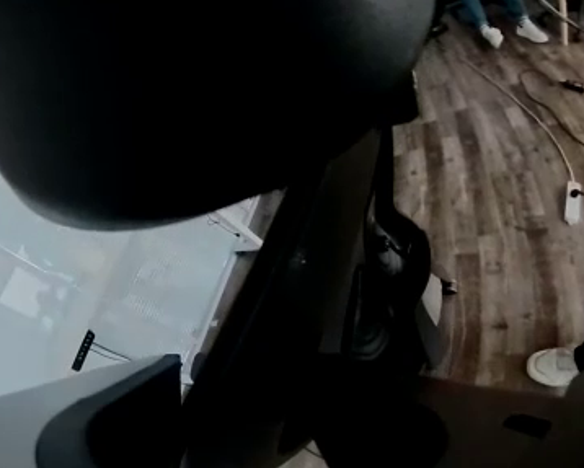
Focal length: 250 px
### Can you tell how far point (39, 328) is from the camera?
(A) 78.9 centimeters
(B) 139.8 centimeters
(A) 78.9 centimeters

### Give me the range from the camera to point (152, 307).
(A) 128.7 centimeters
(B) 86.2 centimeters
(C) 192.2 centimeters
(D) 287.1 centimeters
(A) 128.7 centimeters

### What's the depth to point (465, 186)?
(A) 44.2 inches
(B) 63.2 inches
(A) 44.2 inches

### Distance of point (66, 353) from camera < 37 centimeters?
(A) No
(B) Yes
(A) No

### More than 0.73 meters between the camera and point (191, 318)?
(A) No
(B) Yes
(B) Yes

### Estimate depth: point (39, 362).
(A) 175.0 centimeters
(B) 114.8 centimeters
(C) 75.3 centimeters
(C) 75.3 centimeters

